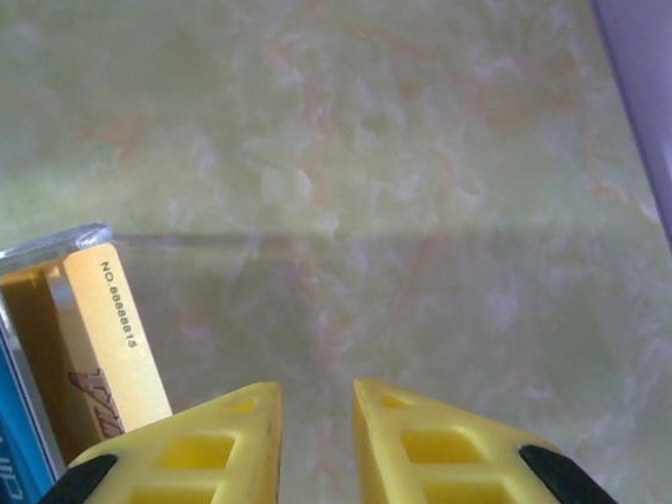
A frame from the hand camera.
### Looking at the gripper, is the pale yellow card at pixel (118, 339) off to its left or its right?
left

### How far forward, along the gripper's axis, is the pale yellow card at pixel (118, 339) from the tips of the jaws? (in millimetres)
34

